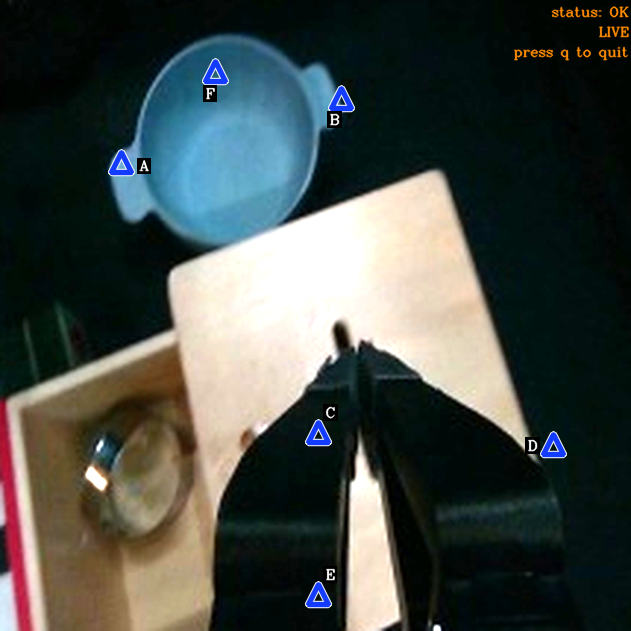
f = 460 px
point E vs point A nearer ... point E
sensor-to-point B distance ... 39.1 centimeters
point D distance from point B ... 26.7 centimeters
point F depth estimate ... 34.1 centimeters
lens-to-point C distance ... 9.3 centimeters
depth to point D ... 33.1 centimeters
